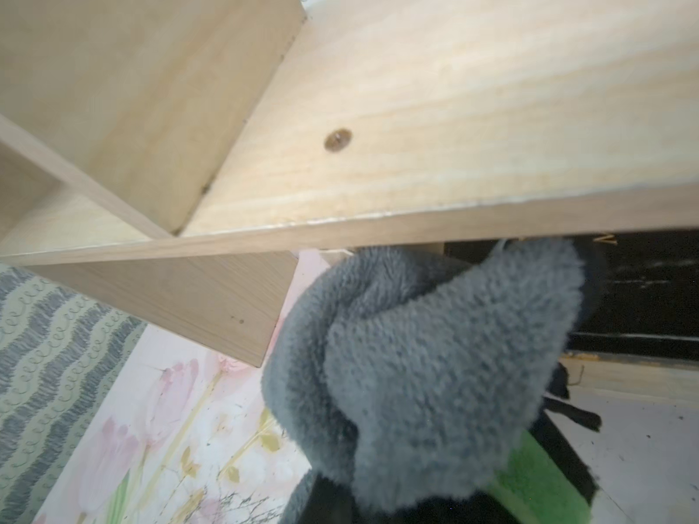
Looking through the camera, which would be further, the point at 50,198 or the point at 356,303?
the point at 50,198

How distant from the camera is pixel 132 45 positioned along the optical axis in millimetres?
95

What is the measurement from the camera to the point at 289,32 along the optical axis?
153 millimetres

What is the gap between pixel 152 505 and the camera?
1.166ft

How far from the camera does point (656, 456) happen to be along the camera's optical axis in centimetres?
19.1

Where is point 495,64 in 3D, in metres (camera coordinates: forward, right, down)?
(0.072, 0.037, -0.047)

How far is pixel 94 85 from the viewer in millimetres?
87

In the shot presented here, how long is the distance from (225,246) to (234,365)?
14.00 inches

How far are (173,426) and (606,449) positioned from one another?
469mm

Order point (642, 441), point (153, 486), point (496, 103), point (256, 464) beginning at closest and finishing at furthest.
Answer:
point (496, 103)
point (642, 441)
point (256, 464)
point (153, 486)

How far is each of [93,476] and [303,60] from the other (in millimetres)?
565

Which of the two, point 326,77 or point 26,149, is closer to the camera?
point 26,149

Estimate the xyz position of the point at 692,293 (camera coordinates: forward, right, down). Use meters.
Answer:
(0.106, 0.132, 0.011)

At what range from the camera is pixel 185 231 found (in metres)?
0.100

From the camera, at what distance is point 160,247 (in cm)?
11.4

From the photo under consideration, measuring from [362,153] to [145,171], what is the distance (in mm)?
69

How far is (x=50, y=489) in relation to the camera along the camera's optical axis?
18.98 inches
